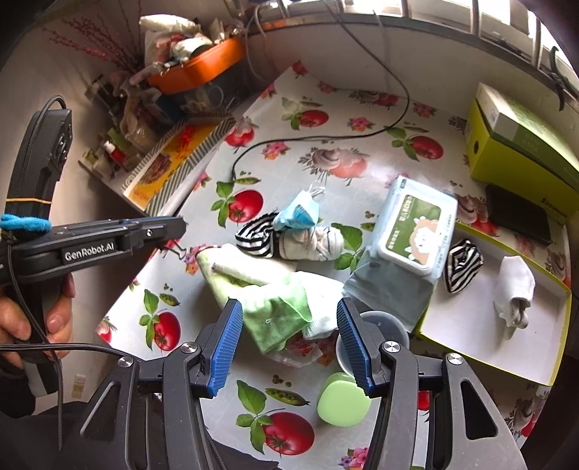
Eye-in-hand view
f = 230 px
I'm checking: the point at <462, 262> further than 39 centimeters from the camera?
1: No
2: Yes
1: No
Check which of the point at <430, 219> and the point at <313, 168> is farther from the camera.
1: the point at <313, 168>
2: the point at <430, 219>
1: the point at <313, 168>
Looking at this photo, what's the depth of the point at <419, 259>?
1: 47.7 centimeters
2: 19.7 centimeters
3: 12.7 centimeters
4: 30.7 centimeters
2: 19.7 centimeters
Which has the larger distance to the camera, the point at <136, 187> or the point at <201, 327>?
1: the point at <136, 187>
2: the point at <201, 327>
1: the point at <136, 187>
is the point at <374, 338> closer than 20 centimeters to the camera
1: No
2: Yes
2: Yes
